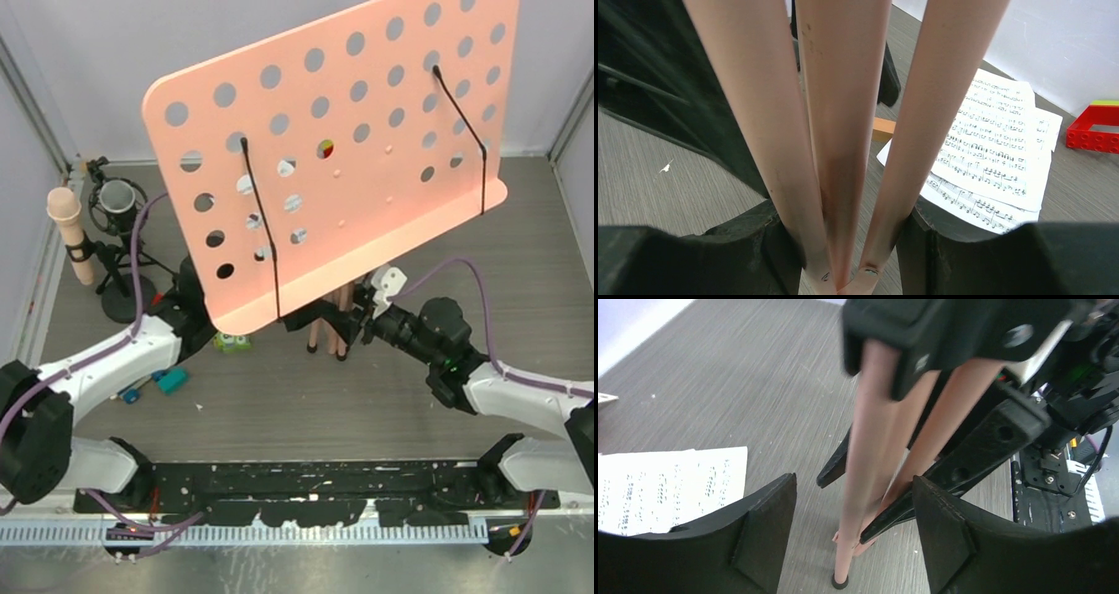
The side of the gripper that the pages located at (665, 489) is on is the left.
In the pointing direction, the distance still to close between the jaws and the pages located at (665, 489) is 101mm.
